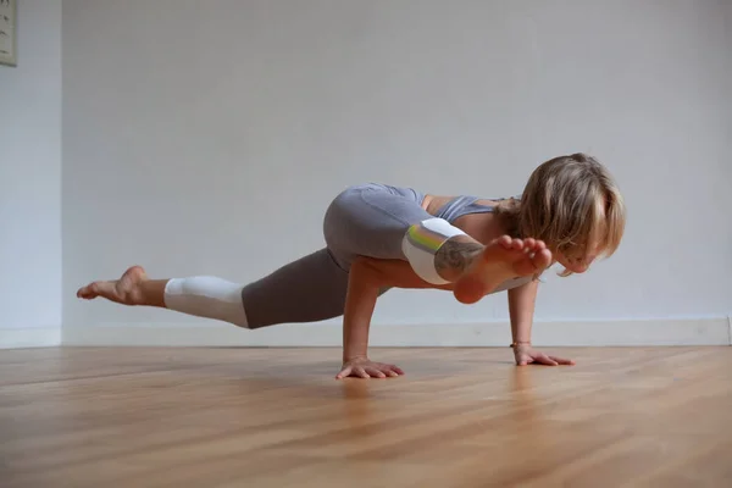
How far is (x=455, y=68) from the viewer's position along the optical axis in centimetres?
349

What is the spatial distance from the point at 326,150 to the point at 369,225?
1.95 m

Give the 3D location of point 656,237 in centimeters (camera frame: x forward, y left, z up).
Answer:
(318, -103, 2)

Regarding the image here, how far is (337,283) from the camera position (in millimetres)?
2230

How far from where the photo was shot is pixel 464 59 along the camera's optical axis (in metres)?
3.48

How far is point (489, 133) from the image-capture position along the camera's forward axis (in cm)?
342

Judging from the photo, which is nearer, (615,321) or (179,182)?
(615,321)

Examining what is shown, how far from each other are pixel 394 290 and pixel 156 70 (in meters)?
1.54

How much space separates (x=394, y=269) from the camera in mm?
1891

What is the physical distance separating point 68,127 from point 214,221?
933mm

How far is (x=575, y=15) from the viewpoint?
331 cm

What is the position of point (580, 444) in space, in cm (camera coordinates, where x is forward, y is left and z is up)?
(94, -22, -21)

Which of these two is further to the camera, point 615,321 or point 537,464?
point 615,321

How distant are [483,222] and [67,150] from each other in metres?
2.90

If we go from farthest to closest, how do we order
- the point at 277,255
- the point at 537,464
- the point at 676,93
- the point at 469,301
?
the point at 277,255 → the point at 676,93 → the point at 469,301 → the point at 537,464

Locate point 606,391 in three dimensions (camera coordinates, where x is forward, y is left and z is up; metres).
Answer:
(1.53, -0.41, -0.25)

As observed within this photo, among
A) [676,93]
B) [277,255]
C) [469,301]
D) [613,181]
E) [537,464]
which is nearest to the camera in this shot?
[537,464]

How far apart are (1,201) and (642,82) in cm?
271

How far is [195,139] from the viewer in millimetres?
3973

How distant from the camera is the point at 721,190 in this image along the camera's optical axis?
10.2ft

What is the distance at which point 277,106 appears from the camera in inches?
150

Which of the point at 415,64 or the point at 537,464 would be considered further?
the point at 415,64

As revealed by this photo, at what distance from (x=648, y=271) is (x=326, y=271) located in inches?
57.7
